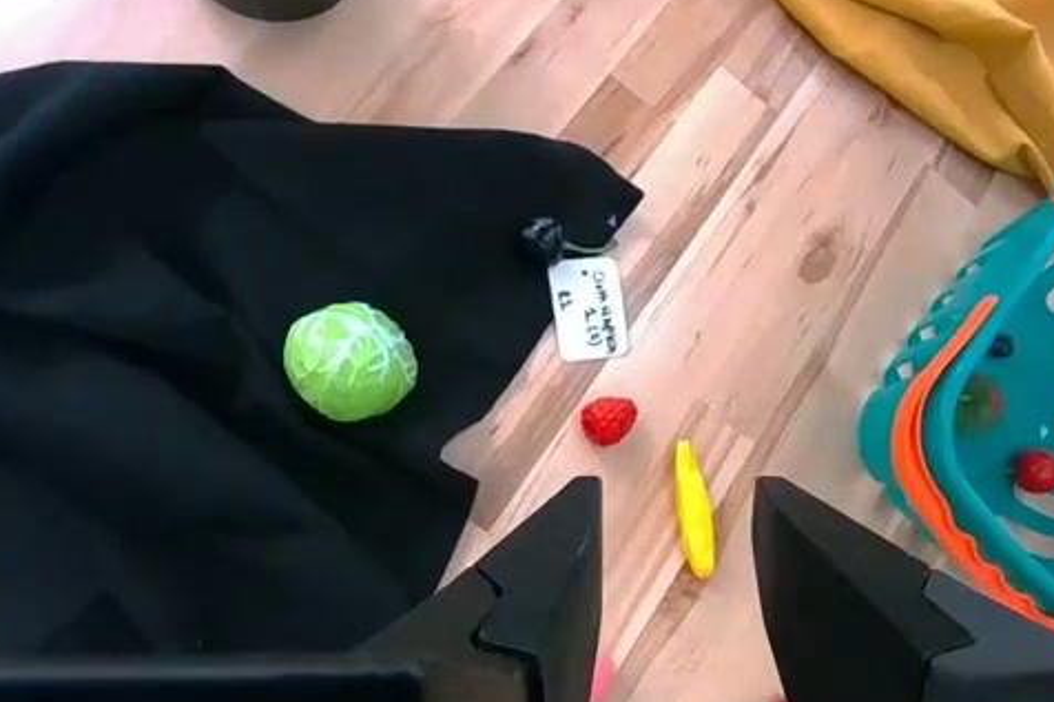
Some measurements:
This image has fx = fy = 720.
Question: If a gripper meant to grasp the rightmost of the red berry near column 607, row 415 or the lime-green ball near column 350, row 364 in the image slipped onto the other one, which did it end up grasping?
[A] the lime-green ball [B] the red berry
Answer: A

Question: Which side edge of the image is the white tag near column 587, row 302 not nearer to than the lime-green ball near column 350, row 364, right or left?
[A] left [B] right
Answer: A

